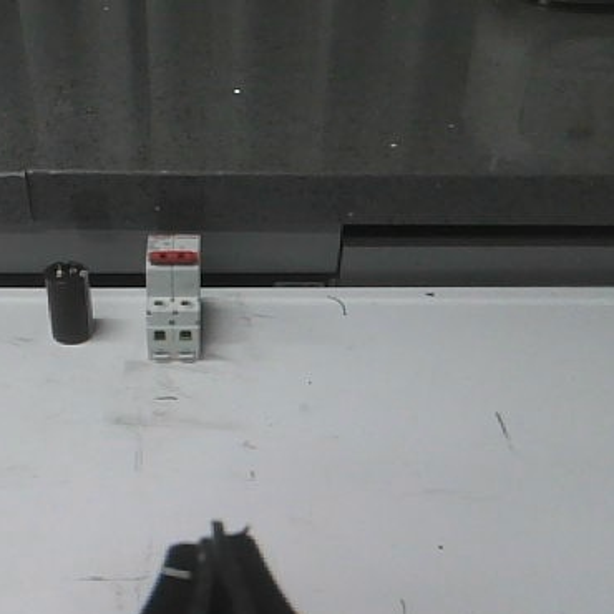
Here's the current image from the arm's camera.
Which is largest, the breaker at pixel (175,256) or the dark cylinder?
the breaker
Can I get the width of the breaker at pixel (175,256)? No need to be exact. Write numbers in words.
three centimetres
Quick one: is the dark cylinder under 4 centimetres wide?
yes
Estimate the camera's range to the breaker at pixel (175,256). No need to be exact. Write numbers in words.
fifty-two centimetres
